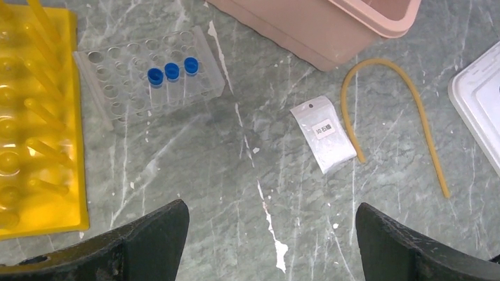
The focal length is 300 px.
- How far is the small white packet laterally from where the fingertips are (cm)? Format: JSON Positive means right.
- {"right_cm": 4.5}
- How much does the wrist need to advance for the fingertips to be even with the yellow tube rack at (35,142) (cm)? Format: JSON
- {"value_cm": 8.3}
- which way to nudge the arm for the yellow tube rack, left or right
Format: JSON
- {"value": "left"}
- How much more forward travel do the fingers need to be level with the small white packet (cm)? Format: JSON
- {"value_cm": 23.4}
